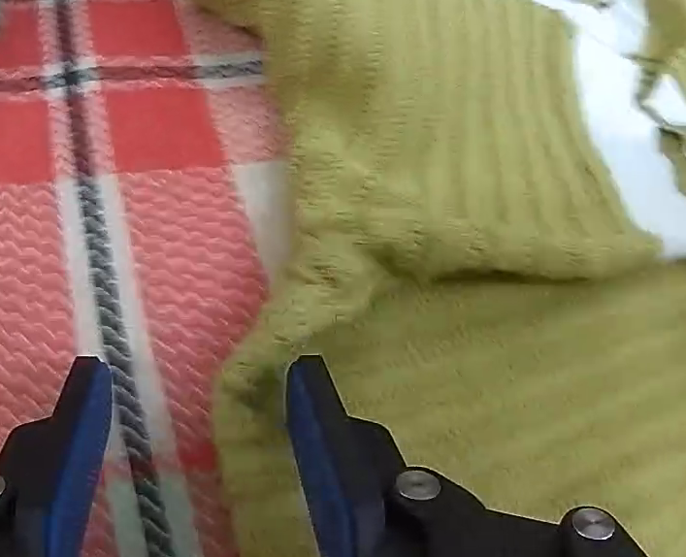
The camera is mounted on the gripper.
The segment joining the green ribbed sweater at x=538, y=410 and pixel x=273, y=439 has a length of 6.7 cm.
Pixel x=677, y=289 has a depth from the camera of 17.9 cm.
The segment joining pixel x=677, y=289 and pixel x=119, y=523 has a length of 17.7 cm.
